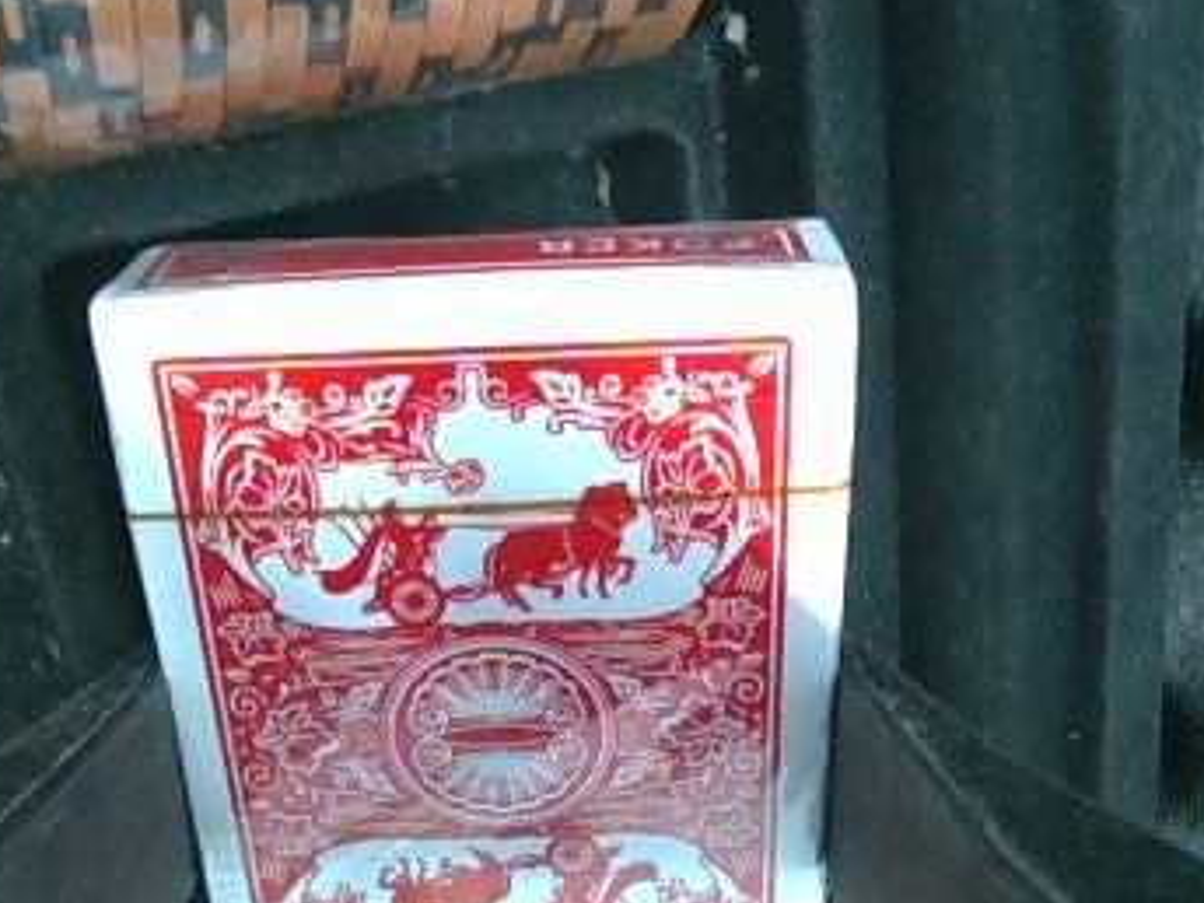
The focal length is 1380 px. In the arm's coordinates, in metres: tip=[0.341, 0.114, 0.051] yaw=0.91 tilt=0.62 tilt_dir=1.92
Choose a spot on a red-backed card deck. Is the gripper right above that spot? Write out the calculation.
Red-backed card deck: pixel (488, 505)
Spot straight below the gripper: (520, 676)
Error right in the image ≈ -0.008 m
Error up in the image ≈ 0.027 m
Image right, in the arm's axes = (cos(yaw), sin(yaw)) = (cos(0.91), sin(0.91)) = (0.614, 0.790)
Image up, in the arm's axes = (-sin(yaw), cos(yaw)) = (-0.790, 0.614)
Move = error right · image right + error up · image up = -0.008 · (0.614, 0.790) + 0.027 · (-0.790, 0.614) = (-0.026, 0.010) m
Target = tip + move = (0.341, 0.114) + (-0.026, 0.010) = (0.315, 0.124) m
Length of the move = √((-0.026)² + 0.010²) = 0.028 m
Lined up (within 0.02 m)? 0.028 ≥ 0.02, so no
